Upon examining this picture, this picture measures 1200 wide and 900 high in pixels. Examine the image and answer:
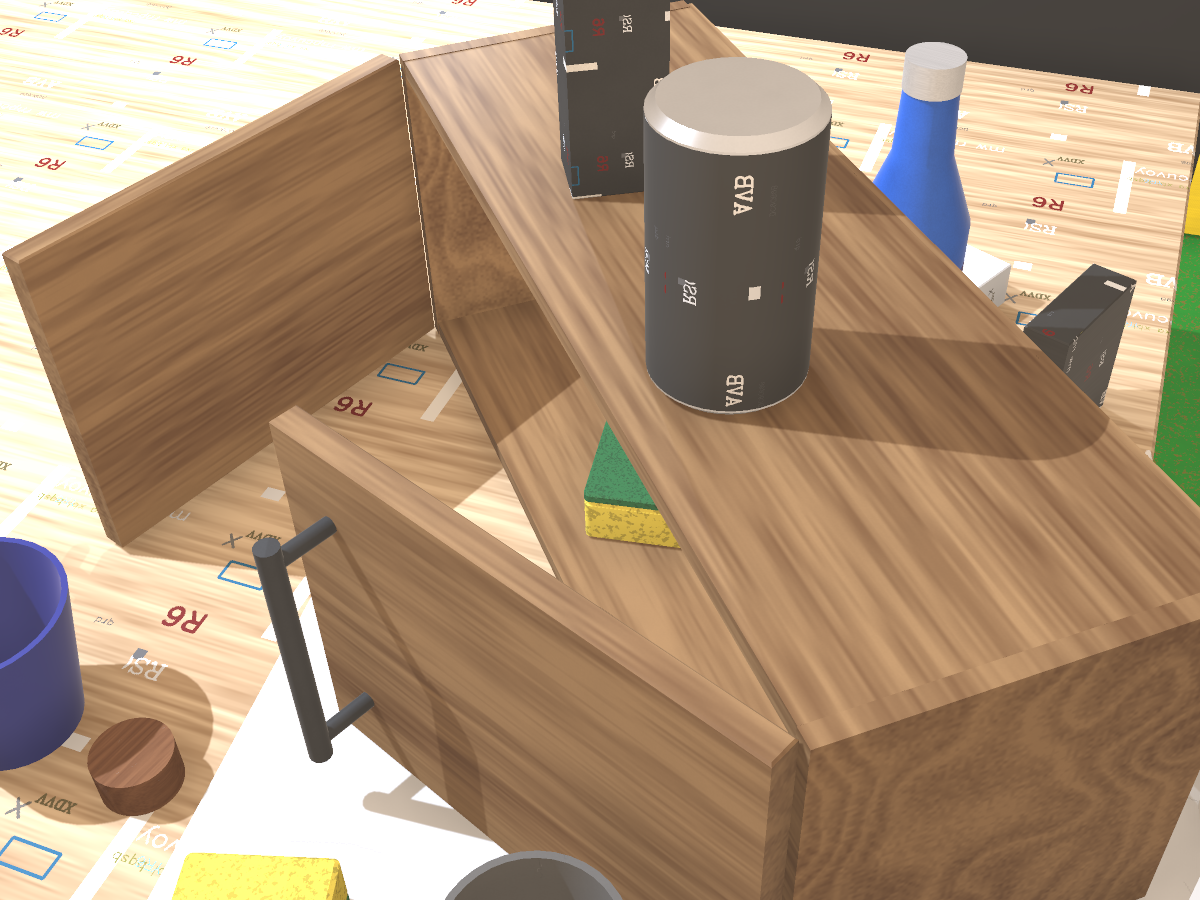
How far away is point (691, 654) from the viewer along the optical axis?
69.3 cm

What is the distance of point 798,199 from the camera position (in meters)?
0.488

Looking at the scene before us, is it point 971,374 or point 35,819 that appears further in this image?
point 35,819

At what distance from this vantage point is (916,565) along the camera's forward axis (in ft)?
1.597

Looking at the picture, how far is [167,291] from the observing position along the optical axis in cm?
72.2

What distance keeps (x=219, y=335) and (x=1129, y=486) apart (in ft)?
1.570

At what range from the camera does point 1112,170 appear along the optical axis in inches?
41.05

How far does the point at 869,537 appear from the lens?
0.497 m

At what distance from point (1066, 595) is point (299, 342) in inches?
19.28

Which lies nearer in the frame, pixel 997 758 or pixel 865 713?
pixel 865 713

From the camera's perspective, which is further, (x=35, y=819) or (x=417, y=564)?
(x=35, y=819)

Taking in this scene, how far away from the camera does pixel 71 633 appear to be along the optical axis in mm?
655

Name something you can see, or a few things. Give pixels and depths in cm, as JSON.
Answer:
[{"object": "cylinder", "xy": [136, 766], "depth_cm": 64.0}]

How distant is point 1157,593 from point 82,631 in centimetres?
52.8

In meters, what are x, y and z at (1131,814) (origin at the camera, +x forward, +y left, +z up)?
(0.542, -0.206, -0.141)

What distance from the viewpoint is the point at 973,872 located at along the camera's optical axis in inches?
20.65

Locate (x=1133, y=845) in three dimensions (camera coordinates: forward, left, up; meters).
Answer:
(0.561, -0.214, -0.158)

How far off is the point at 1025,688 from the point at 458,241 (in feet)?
1.703
